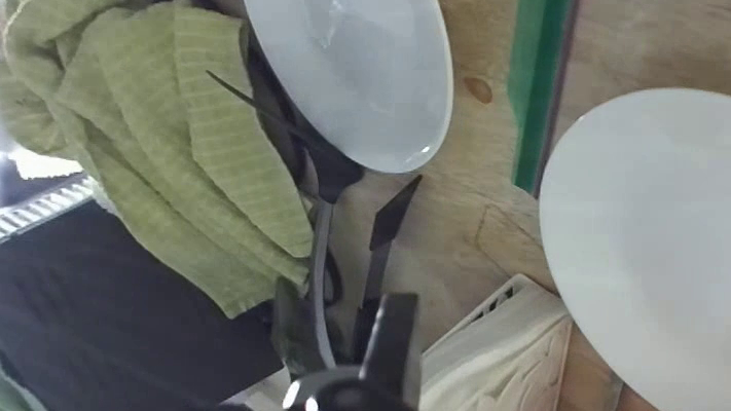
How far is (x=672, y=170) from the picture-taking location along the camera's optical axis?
0.931 feet

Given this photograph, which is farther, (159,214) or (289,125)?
(159,214)

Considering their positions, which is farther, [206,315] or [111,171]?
[206,315]

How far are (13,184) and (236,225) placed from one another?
8.63 inches

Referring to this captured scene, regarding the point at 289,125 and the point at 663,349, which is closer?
the point at 663,349

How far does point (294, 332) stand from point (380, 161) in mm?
249

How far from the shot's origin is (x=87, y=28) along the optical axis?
558 mm

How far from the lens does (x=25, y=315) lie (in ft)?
2.058

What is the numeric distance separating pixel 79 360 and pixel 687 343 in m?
0.498

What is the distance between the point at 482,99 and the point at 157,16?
0.266 meters

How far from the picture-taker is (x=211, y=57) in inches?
19.97

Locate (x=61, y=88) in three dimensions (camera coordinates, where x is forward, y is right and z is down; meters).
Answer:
(0.566, -0.208, -0.080)

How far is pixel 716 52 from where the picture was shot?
252mm

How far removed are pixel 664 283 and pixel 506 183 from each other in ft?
0.324

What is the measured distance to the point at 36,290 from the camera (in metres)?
0.630

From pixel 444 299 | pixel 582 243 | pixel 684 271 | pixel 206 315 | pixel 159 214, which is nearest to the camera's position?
pixel 684 271

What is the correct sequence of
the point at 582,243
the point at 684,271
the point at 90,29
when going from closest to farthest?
the point at 684,271
the point at 582,243
the point at 90,29

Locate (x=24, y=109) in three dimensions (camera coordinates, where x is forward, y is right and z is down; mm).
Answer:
(589, -241, -68)

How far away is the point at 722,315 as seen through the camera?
0.301 metres

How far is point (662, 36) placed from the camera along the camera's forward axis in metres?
0.267

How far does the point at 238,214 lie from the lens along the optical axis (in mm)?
579

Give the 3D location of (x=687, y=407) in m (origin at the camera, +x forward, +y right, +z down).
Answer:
(0.328, 0.148, 0.093)

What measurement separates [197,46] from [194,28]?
11 mm
